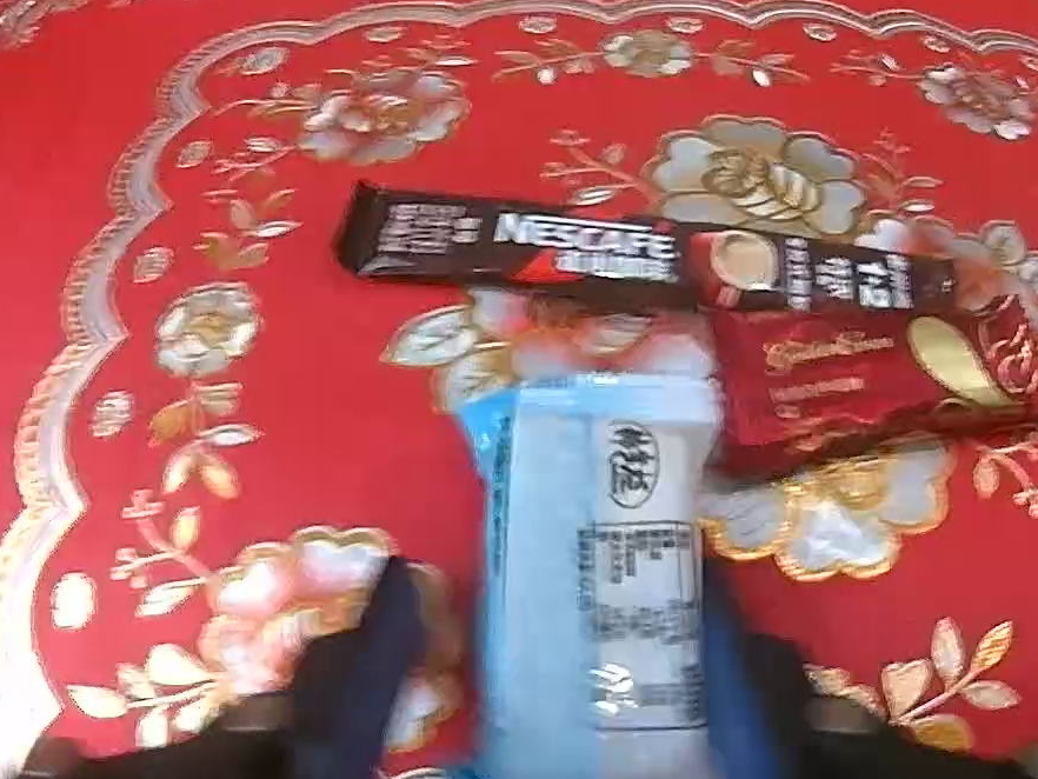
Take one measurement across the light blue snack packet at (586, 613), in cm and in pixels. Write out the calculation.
Physical size ≈ 3.5 cm
Opposite edges: (478, 618), (700, 608)
Apparent size = √((700 - 478)² + (618 - 608)²) = 222 px
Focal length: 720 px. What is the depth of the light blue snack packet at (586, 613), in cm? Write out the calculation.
Distance = focal length × physical size / apparent size = 720 × 3.5 / 222 = 11.4 cm
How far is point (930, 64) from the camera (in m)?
0.21
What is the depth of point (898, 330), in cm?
14.0
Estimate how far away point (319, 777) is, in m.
0.07
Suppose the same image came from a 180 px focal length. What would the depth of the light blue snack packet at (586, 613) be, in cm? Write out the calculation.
Distance = focal length × physical size / apparent size = 180 × 3.5 / 222 = 2.8 cm
